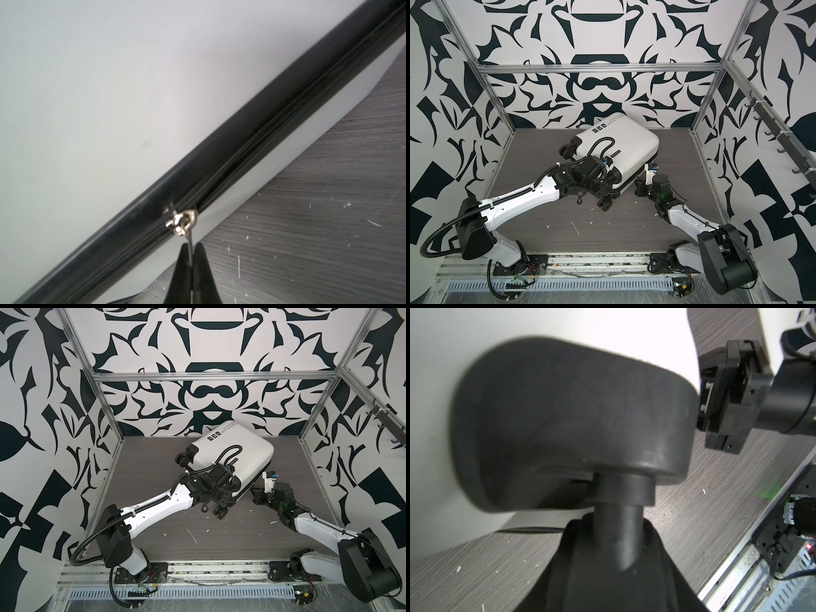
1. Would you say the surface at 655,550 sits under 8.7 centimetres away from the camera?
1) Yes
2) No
1
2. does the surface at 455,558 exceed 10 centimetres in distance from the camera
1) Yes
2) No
1
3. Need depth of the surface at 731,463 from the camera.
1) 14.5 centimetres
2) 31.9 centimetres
2
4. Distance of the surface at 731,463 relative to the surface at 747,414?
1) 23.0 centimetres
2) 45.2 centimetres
1
